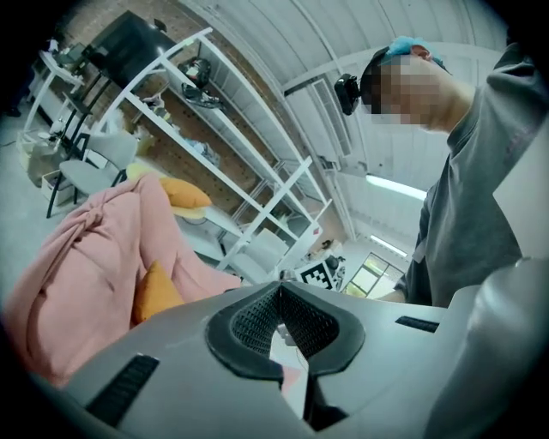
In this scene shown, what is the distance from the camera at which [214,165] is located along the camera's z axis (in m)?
1.15

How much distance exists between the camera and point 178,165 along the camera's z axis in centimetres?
142.8

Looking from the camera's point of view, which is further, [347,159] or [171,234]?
[347,159]

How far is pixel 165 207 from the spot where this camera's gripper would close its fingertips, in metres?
0.43

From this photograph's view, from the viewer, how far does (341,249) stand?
4625mm

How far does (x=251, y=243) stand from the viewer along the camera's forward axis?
67.83 inches

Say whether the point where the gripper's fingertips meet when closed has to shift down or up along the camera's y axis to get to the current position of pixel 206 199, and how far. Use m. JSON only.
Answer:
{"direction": "up", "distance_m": 0.175}

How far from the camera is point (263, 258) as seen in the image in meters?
1.71

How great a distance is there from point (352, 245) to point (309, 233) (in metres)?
4.03

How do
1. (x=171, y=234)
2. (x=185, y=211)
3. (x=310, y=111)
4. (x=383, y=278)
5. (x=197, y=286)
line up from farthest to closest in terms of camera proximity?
1. (x=383, y=278)
2. (x=310, y=111)
3. (x=185, y=211)
4. (x=197, y=286)
5. (x=171, y=234)

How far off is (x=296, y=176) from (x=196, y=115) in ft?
5.24

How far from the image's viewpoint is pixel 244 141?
46.75 inches

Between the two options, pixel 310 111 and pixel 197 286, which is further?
pixel 310 111

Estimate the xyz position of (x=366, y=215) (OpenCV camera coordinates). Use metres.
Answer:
(2.807, -0.085, 3.557)

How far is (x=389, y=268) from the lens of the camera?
4038mm

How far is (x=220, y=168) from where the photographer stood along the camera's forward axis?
1755 mm

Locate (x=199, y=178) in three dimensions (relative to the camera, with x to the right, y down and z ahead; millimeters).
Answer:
(-1093, -565, 1648)

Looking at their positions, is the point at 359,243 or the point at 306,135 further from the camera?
the point at 359,243

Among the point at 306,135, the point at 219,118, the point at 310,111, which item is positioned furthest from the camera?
the point at 306,135

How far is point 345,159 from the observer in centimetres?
238.7

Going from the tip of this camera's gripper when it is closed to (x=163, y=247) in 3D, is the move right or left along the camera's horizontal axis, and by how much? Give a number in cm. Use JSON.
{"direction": "left", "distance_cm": 36.6}

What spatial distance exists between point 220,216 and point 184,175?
2.575 feet

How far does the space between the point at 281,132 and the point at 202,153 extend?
0.90m

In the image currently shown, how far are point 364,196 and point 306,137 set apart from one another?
6.907ft

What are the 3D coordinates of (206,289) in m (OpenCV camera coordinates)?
(-0.311, 0.317, 0.494)

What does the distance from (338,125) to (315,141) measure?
21.70 inches

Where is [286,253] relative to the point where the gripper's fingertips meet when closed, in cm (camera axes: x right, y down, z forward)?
(18.9, 59.6, 223.8)
